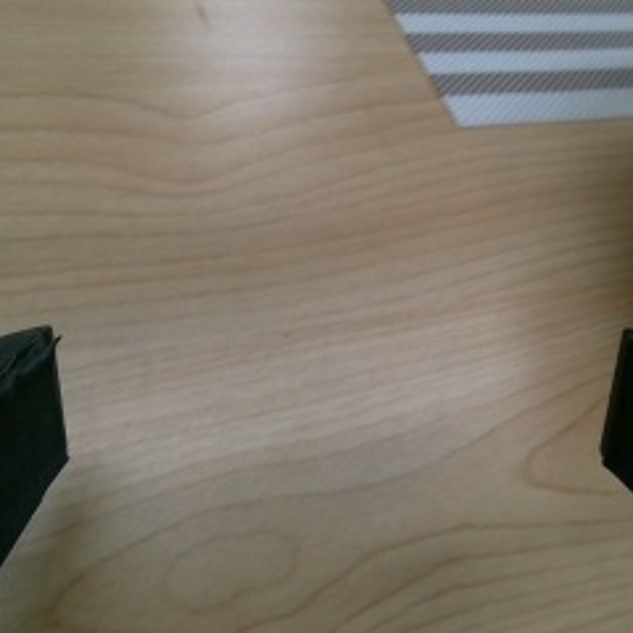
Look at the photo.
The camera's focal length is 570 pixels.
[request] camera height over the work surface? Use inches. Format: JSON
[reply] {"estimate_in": 4.6}
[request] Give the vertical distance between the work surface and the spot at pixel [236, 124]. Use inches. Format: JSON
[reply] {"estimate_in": 0.0}
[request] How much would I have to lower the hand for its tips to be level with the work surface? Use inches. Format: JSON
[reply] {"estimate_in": 0.7}
